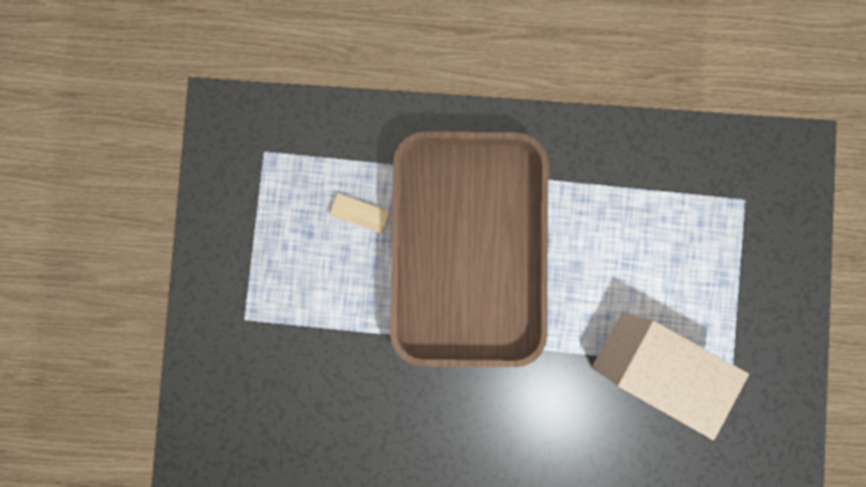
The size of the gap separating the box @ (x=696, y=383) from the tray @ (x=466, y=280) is 2.8 in.
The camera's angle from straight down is 2°.
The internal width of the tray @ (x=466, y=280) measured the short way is 6.5 in.
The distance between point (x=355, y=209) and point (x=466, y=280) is 6.3 in.
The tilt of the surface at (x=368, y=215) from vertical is 90°.
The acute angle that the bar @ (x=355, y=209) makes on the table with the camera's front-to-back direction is 68°.
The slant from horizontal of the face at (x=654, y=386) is 0°.
